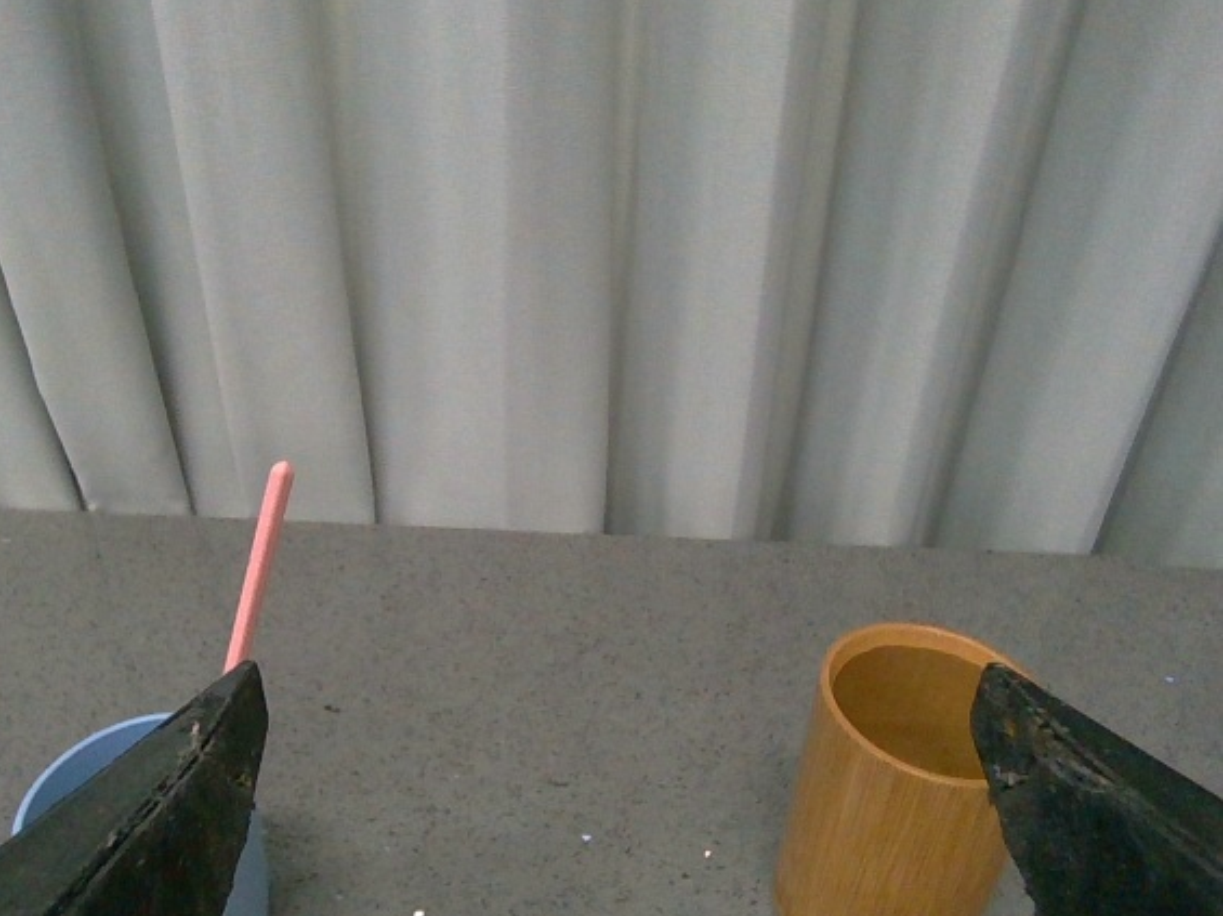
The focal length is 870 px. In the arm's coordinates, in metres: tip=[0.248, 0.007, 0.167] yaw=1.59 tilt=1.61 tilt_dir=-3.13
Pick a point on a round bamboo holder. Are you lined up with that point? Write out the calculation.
Round bamboo holder: at (892, 854)
Spot straight below the gripper: below the picture
Offset right in the picture ≈ 0.117 m
Offset up in the picture ≈ 0.136 m
Picture right, in the arm's axes = (cos(yaw), sin(yaw)) = (cos(1.59), sin(1.59)) = (-0.019, 1.000)
Picture up, in the arm's axes = (-sin(yaw), cos(yaw)) = (-1.000, -0.019)
Move = offset right × picture right + offset up × picture up = 0.117 × (-0.019, 1.000) + 0.136 × (-1.000, -0.019) = (-0.138, 0.114) m
Goal = tip + move = (0.248, 0.007) + (-0.138, 0.114) = (0.110, 0.121) m
Length of the move = √((-0.138)² + 0.114²) = 0.179 m
Lined up (within 0.02 m)? 0.179 ≥ 0.02, so no
